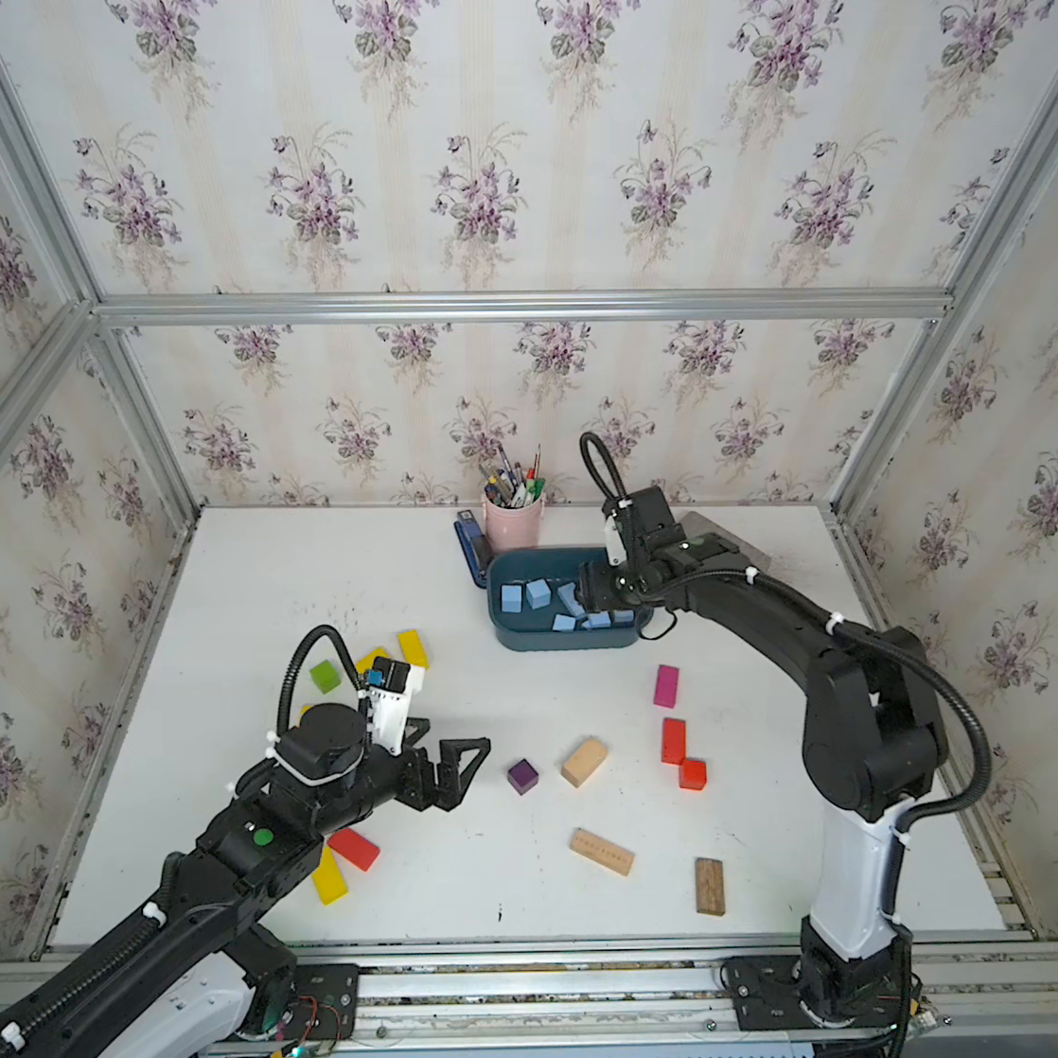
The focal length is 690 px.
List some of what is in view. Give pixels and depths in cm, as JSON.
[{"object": "pink pen cup", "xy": [505, 529], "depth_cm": 113.2}, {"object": "purple cube block", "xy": [521, 775], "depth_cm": 89.0}, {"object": "magenta block", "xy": [666, 679], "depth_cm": 100.2}, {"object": "stamped wood long block", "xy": [587, 844], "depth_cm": 84.4}, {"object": "pens in cup", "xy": [511, 488], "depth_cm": 112.5}, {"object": "tan wood block", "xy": [592, 750], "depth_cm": 91.9}]
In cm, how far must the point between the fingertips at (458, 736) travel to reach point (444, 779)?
10.1
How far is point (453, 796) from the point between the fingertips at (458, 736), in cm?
10.3
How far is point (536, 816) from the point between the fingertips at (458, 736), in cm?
19.3
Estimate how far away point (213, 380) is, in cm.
106.3
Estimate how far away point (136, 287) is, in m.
0.946
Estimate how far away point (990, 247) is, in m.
0.896
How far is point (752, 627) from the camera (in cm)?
62.0
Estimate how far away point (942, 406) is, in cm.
103.0
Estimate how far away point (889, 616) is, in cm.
114.4
